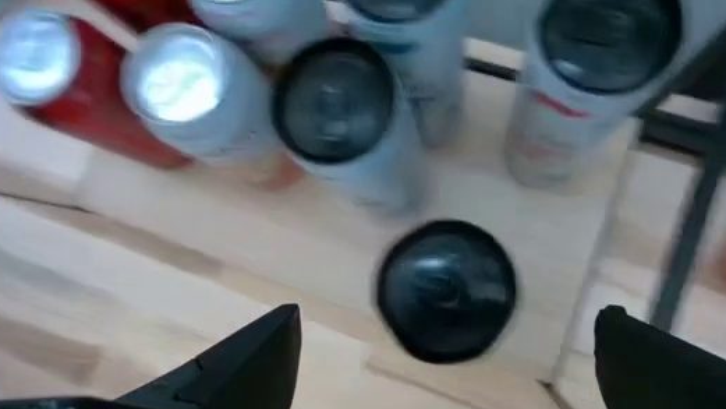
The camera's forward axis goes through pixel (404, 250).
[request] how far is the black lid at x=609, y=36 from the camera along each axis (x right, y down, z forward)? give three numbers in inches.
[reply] (3.0, -3.2, 6.6)
